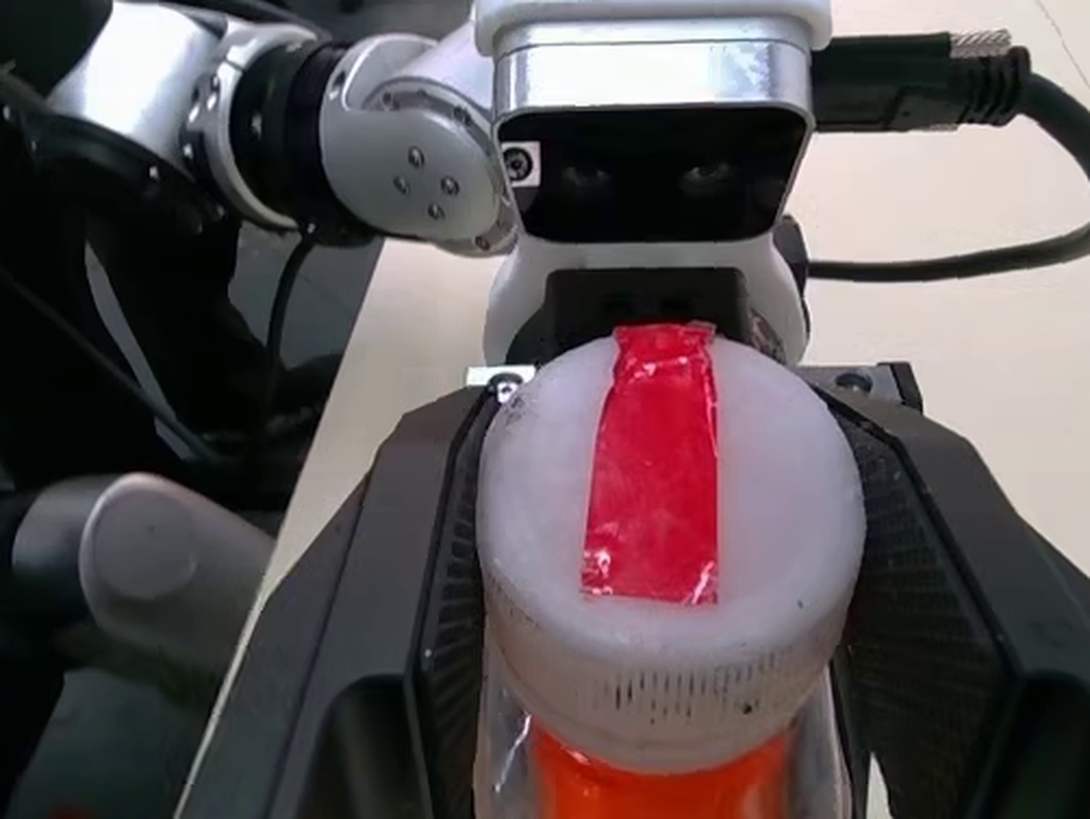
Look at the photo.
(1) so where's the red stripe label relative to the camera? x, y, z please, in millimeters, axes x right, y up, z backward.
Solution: (7, -15, -73)
